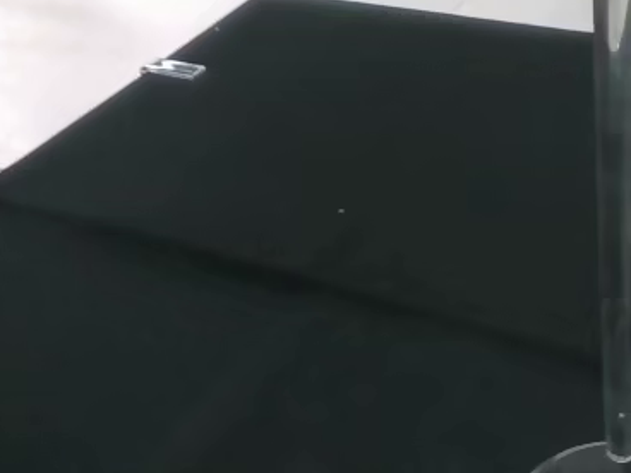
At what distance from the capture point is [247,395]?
486 millimetres

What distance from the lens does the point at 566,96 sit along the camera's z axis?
0.68m

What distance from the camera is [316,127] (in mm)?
685

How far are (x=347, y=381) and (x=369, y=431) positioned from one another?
33 millimetres

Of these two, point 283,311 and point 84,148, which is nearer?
point 283,311

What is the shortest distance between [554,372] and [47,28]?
2.46 m

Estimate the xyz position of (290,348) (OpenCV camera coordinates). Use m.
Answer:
(-0.012, 0.055, 0.509)

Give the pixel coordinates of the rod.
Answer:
(618, 184)

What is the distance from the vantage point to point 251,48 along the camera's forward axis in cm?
79.2

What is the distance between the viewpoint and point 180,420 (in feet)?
1.57

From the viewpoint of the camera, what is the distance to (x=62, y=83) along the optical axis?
2468mm

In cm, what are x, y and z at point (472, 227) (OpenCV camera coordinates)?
(8.7, -0.5, 57.7)

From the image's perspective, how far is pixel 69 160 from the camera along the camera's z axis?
2.233 feet

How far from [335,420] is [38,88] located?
7.034 feet

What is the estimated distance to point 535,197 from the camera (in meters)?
0.59

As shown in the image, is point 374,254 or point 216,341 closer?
point 216,341

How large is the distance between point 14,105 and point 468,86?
6.161 feet

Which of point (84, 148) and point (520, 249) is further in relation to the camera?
point (84, 148)
